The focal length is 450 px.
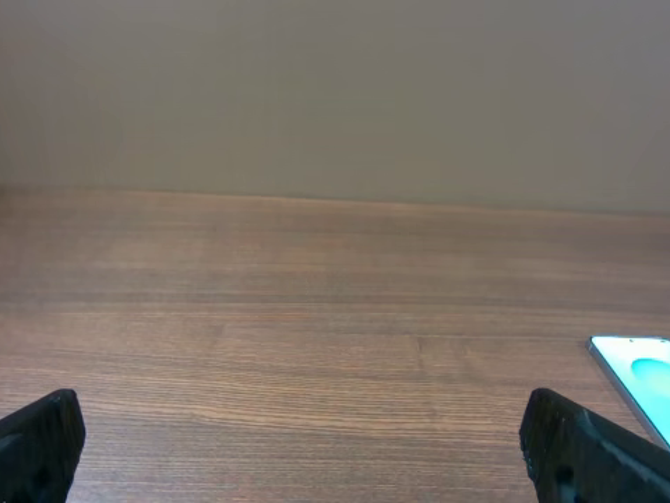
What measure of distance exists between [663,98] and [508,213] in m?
0.22

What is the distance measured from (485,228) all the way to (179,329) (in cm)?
39.6

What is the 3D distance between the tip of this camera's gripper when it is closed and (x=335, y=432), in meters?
0.22

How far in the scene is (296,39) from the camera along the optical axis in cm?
53.5

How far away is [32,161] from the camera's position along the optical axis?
0.60 m

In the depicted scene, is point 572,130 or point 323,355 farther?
point 572,130

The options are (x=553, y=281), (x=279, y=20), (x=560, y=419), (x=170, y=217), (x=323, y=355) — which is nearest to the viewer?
(x=560, y=419)

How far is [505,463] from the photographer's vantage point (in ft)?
0.94

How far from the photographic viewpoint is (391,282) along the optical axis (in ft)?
1.51

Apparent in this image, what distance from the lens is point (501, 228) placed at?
0.59 metres

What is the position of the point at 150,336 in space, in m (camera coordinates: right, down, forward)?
(-0.153, 0.070, 0.364)

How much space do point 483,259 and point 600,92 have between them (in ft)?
0.88

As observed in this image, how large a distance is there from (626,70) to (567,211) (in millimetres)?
185

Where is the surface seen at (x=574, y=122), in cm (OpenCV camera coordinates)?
(30.4, -16.5, 59.4)

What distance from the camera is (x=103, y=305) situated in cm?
39.5

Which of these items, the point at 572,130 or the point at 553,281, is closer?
the point at 553,281

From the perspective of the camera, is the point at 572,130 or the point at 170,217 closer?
the point at 170,217

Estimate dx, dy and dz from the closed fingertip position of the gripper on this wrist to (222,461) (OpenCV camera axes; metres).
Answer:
(-0.062, 0.095, 0.177)

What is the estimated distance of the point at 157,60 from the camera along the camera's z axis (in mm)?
543

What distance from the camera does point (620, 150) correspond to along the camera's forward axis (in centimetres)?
61.4

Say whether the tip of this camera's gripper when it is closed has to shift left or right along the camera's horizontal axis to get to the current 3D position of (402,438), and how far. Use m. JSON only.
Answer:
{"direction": "right", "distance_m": 0.051}

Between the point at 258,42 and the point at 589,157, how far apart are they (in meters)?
0.45

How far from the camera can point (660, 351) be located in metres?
0.38

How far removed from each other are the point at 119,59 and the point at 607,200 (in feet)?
2.21

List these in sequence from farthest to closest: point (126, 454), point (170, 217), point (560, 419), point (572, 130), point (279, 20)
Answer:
point (572, 130) > point (170, 217) > point (279, 20) > point (126, 454) > point (560, 419)

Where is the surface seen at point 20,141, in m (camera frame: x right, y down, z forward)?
(-0.430, -0.150, 0.587)

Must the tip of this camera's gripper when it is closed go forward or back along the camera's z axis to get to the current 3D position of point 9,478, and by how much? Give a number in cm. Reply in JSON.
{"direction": "back", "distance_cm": 2.7}
